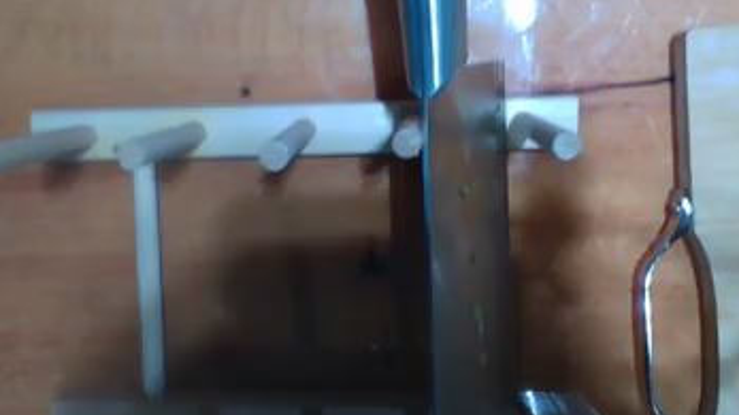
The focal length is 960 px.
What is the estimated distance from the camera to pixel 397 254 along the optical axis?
1.291 feet

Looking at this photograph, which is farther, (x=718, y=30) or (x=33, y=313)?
(x=33, y=313)

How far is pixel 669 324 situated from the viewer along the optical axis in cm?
39.0

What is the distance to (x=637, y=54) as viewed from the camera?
380 mm

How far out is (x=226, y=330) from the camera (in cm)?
40.0

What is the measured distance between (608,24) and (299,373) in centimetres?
18.9

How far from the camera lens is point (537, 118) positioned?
0.356 metres

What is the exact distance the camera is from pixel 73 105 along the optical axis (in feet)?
1.282

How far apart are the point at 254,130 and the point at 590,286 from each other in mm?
150

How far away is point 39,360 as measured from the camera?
40.5cm

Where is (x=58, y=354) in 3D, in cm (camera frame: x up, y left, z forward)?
(-6.1, 12.9, 40.4)

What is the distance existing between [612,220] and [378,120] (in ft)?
0.340

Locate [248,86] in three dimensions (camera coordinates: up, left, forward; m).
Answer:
(0.049, 0.049, 0.387)

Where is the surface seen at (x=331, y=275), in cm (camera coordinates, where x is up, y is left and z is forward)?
(-2.8, 1.6, 39.6)

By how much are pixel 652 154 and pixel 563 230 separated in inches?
1.85

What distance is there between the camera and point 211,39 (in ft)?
1.265

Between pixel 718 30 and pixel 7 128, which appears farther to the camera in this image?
pixel 7 128

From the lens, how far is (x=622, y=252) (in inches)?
15.32

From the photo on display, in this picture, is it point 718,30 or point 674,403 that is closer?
point 718,30

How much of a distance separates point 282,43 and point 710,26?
6.67 inches

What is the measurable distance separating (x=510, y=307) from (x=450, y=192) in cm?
9.5
